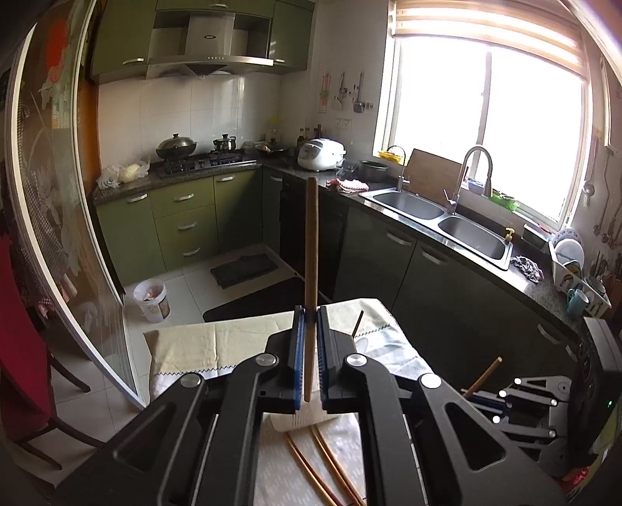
If you measured straight from the spot at (148, 215) to the spot at (282, 267) with a ruler, what would you get? Answer in meters. Answer: 1.12
Along the viewing direction, how far away is the spot at (282, 267)? Answer in meters. Answer: 1.94
Estimate how far from the lens the spot at (214, 206) is. Answer in meters. Answer: 1.64
